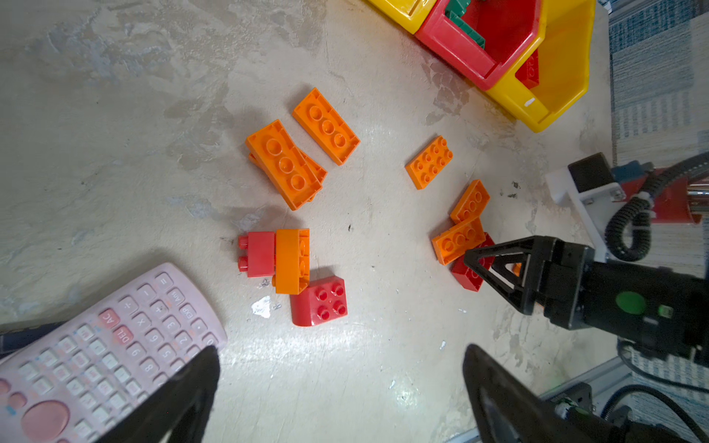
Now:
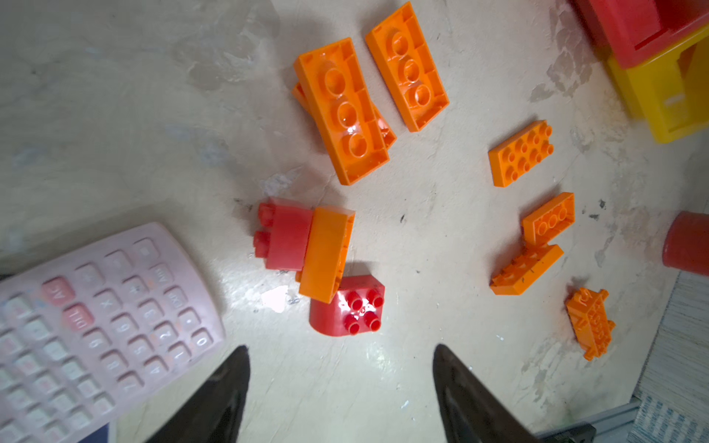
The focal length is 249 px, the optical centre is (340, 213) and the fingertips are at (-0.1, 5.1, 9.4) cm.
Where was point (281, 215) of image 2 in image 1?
[252, 239]
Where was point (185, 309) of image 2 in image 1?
[195, 319]
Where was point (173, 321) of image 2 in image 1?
[187, 329]
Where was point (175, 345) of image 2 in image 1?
[191, 348]
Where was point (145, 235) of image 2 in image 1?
[162, 270]
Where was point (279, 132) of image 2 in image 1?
[244, 186]
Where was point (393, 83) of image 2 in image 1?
[317, 137]
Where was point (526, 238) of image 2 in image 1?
[455, 223]
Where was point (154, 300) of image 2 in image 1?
[172, 315]
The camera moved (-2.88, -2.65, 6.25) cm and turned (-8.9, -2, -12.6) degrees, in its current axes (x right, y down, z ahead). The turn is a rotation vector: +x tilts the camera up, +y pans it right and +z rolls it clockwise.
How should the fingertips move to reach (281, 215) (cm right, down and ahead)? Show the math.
Match in image 1: (252, 239)
Lens distortion: small, but non-square pixels can throw off triangulation
Estimated depth ~ 12.5 cm
Right of the camera = (x - centre x) * depth / focal length = (281 - 340) * 12.5 / 249 = -3.0 cm
Down from the camera = (y - centre y) * depth / focal length = (215 - 213) * 12.5 / 249 = 0.1 cm
From the fingertips = (right, down, depth) - fingertips = (-3.0, 0.1, 12.5) - (-0.1, 5.1, 9.4) = (-2.9, -5.0, 3.1) cm
Between the fingers? no
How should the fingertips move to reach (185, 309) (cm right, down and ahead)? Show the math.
Match in image 1: (195, 319)
Lens distortion: small
Without the rotation = (195, 319) rotated by (8.9, 2, 12.6) degrees = (198, 244)
Disparity in y = 244 - 309 = -65 px
Pixels from centre = 244 - 213 = 31 px
Depth = (focal length * move down - pixels from centre * move ahead) / disparity = (249 * (-2.65) - 31 * 6.25) / (-65) = (-659.85 - 193.75) / (-65) = -853.6 / (-65) = 13.1 cm
Right of the camera ~ -8.1 cm
Down from the camera ~ 4.7 cm
From the fingertips = (right, down, depth) - fingertips = (-8.1, 4.7, 13.1) - (-0.1, 5.1, 9.4) = (-8.0, -0.4, 3.7) cm
Between the fingers? no
